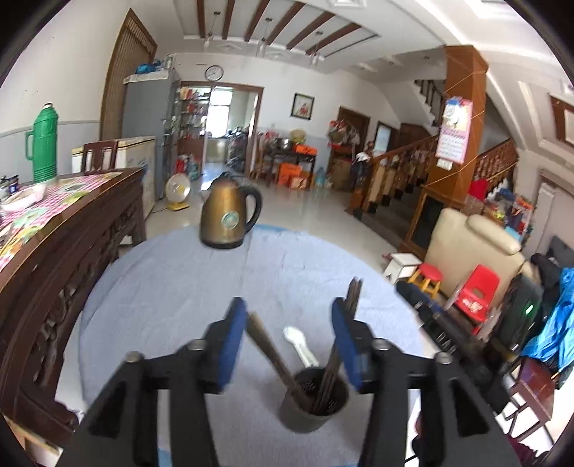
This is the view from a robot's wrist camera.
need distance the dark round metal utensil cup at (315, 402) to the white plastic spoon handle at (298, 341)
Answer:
169 millimetres
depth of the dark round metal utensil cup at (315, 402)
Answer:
244 millimetres
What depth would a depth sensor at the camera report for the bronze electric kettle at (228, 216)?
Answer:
628 millimetres
